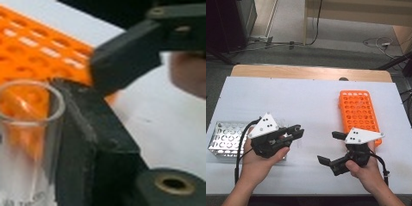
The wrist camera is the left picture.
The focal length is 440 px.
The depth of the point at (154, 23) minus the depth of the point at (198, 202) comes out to 0.14 m.
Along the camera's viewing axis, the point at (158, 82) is 0.50 m out.
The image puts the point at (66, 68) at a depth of 0.38 m.
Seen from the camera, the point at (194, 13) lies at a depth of 0.22 m.
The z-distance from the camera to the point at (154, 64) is 0.22 m.
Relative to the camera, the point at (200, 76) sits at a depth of 0.23 m.
